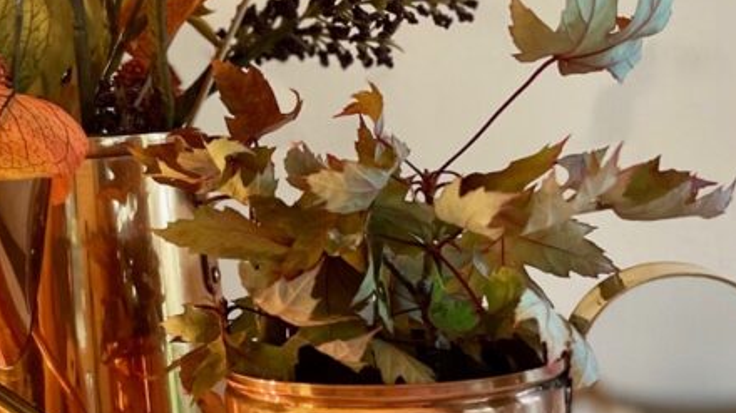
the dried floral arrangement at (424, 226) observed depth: 55.9 centimeters
